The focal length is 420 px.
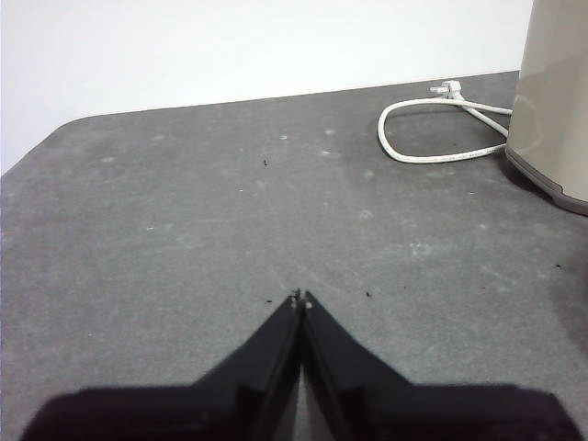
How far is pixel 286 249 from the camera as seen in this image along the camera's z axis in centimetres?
36.1

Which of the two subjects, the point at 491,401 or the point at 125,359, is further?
the point at 125,359

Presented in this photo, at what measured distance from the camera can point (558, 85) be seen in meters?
0.340

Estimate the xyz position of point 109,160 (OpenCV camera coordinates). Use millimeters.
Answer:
(-253, -80, 555)

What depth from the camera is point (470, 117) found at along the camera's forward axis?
22.92 inches

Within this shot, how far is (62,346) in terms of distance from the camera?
0.941 feet

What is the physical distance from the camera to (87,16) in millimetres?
638

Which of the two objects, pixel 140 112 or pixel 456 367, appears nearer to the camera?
pixel 456 367

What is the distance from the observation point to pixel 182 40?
67.7cm

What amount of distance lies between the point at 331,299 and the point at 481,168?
0.255 m

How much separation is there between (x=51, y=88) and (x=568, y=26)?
0.718 meters

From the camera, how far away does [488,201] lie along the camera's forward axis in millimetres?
396

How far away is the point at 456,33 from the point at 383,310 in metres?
0.618

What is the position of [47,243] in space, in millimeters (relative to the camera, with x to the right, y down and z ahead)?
(-240, 21, 396)

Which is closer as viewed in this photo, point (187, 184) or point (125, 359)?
point (125, 359)

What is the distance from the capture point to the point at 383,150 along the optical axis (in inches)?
20.32

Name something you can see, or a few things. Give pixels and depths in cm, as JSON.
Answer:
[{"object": "toaster", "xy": [556, 102], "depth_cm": 34.5}]

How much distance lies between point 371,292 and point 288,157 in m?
0.261
